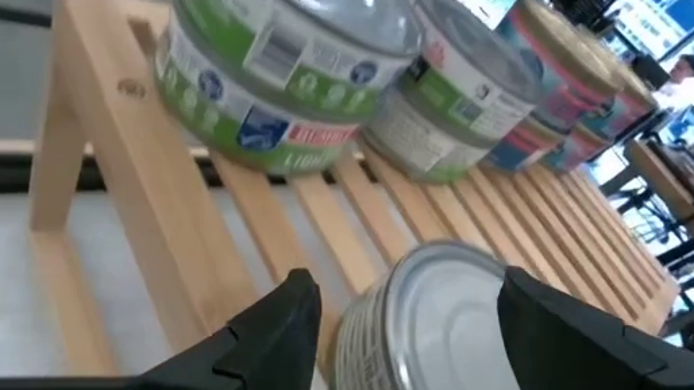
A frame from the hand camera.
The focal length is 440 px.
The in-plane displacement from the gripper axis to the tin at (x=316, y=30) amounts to 2.5cm to the left and 6.3cm up.
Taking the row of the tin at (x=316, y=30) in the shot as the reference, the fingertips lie below it.
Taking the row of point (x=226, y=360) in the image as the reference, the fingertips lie above it.
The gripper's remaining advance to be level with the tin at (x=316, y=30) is 4.1cm.
